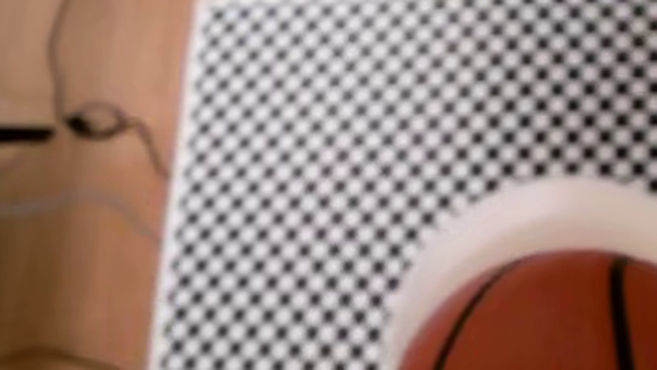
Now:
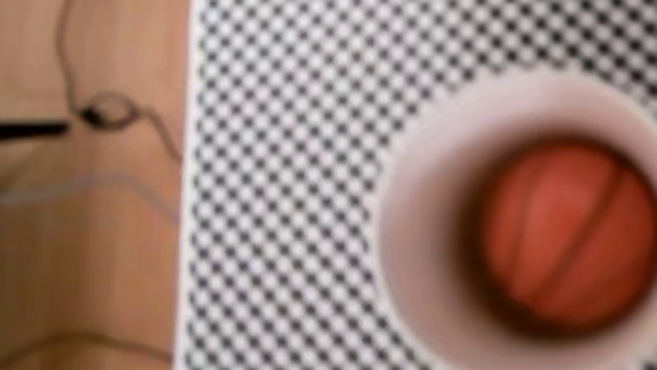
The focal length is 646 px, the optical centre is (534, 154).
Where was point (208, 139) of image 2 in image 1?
[196, 187]
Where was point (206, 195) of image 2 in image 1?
[189, 249]
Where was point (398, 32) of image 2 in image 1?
[405, 88]
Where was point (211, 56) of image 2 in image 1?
[207, 99]
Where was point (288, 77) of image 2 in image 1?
[286, 127]
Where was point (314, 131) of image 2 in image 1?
[309, 188]
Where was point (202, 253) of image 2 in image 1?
[179, 313]
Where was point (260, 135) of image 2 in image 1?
[252, 187]
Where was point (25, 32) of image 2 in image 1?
[18, 34]
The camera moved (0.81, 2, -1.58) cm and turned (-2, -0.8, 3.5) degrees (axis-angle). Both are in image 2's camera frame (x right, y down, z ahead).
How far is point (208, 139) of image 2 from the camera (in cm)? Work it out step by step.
Same point in image 1: (196, 187)
Lens distortion: small
With the camera's turn undone = (196, 187) rotated by (2, 0.8, -3.5) degrees = (210, 184)
Shift in y = 184 - 139 = 45 px
Pixels from centre = 184 - 154 = 30 px
Depth = (focal length · move down - pixels from centre · move ahead) / shift = (646 · 2 - 30 · (-1.58)) / 45 = (1292 - (-47.4)) / 45 = 1339.4 / 45 = 29.8 cm
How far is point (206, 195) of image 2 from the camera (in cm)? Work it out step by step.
Same point in image 1: (189, 249)
Lens distortion: small
With the camera's turn undone = (189, 249) rotated by (2, 0.8, -3.5) degrees = (208, 246)
Shift in y = 246 - 195 = 51 px
Pixels from centre = 246 - 154 = 92 px
Depth = (focal length · move down - pixels from centre · move ahead) / shift = (646 · 2 - 92 · (-1.58)) / 51 = (1292 - (-145.36)) / 51 = 1437.36 / 51 = 28.2 cm
